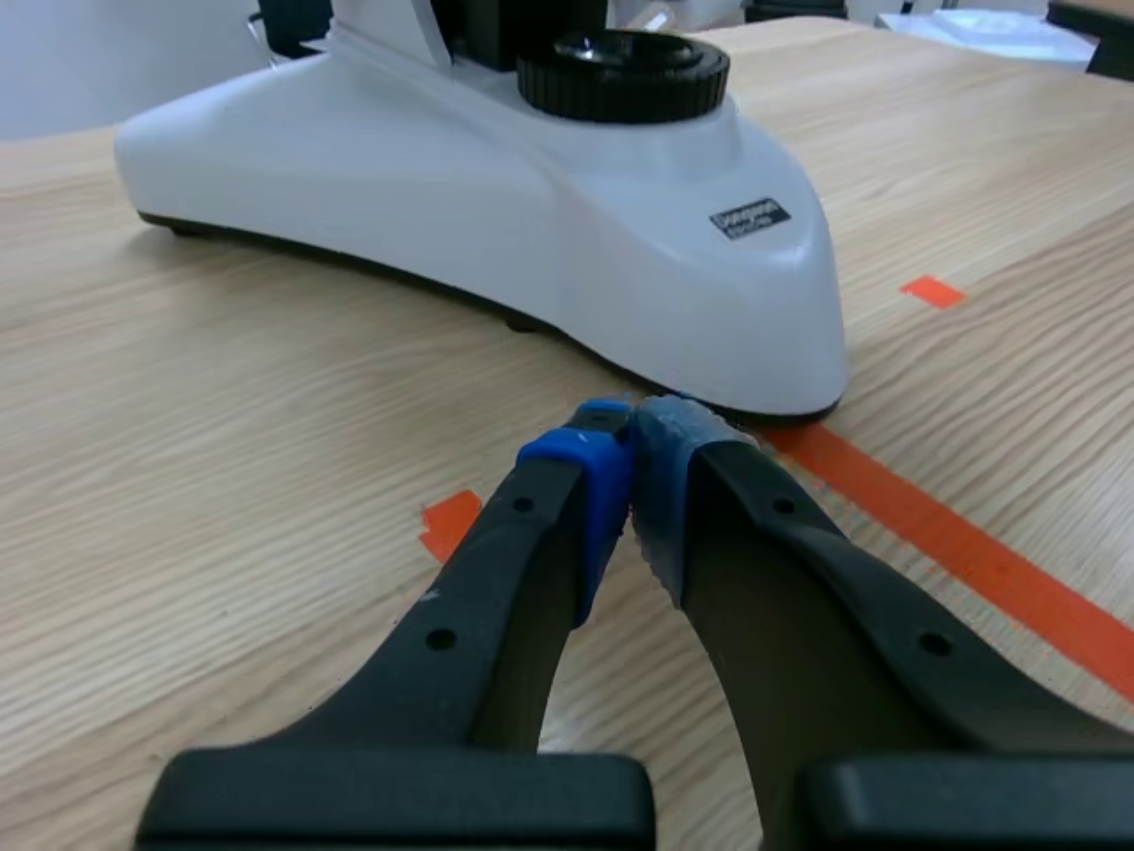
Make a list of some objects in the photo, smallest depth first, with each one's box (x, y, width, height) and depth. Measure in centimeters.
1. orange tape strip: [764, 426, 370, 274]; 16.0 cm
2. orange tape strip: [420, 489, 62, 75]; 18.1 cm
3. white microscope: [115, 0, 732, 417]; 19.8 cm
4. orange tape strip: [900, 275, 66, 33]; 28.1 cm

